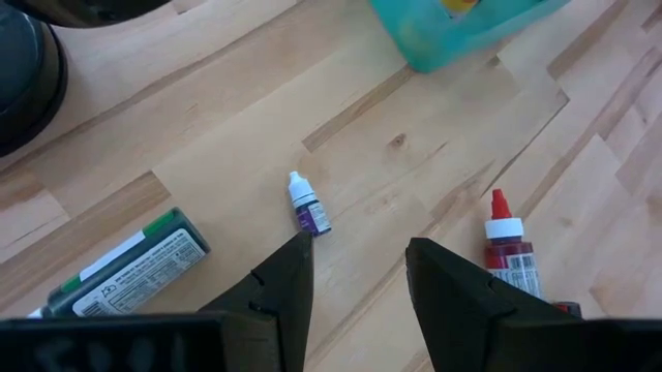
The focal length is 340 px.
**Question:** Let me know the depth of the surface at <482, 100>. In mm, please.
**Answer:** Measured from the camera, the surface at <482, 100> is 313 mm away.

**Question:** What's the camera depth reading for the purple-labelled bottle at <307, 206> (mm)?
**Answer:** The camera sees the purple-labelled bottle at <307, 206> at a depth of 227 mm.

**Question:** Would you say the surface at <591, 148> is behind the surface at <227, 268>, depth-wise, from the camera's view? (yes/no)
**Answer:** yes

**Question:** For this image, determine the depth of the surface at <16, 99>. In mm, please.
**Answer:** In this image, the depth of the surface at <16, 99> is roughly 190 mm.

**Question:** Estimate how far the surface at <422, 296> lies from the purple-labelled bottle at <307, 206> in the physical scene. In mm, please.
**Answer:** The 3D distance between the purple-labelled bottle at <307, 206> and the surface at <422, 296> comes to 142 mm.

**Question:** Using depth, how far is the surface at <482, 100> from the surface at <16, 99> (mm)?
**Answer:** The Euclidean distance from the surface at <482, 100> to the surface at <16, 99> measures 346 mm.

**Question:** The surface at <470, 145> vs the surface at <323, 326>: is the first one farther from the camera? (yes/no)
**Answer:** yes

